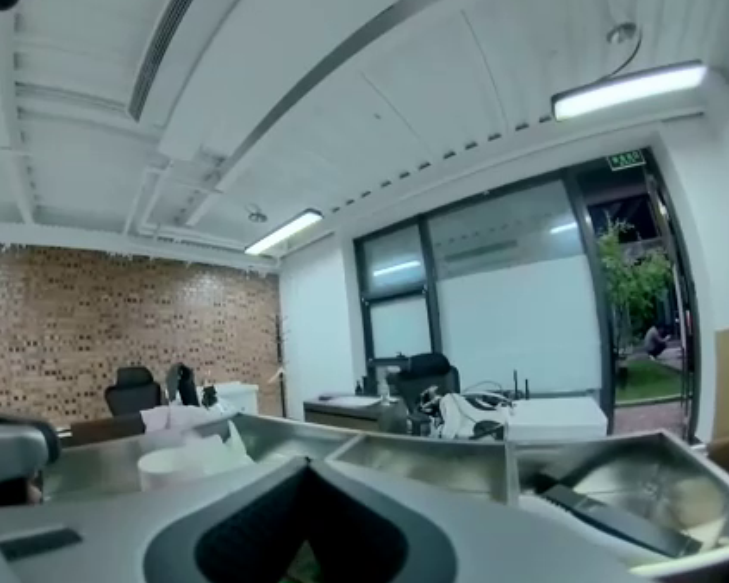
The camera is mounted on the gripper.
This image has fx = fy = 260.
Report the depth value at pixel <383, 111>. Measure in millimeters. From where the picture was taken, pixel <383, 111> is about 1945 millimeters away.
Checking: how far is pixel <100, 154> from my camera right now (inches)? Looking through the camera, pixel <100, 154> is about 55.1 inches away.
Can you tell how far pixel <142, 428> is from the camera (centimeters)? Pixel <142, 428> is at a depth of 51.1 centimeters.
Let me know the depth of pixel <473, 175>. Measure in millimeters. Seen from the camera, pixel <473, 175> lies at a depth of 2694 millimeters.
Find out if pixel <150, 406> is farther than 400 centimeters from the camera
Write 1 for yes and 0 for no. 0
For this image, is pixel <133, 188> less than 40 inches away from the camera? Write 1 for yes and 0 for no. 0
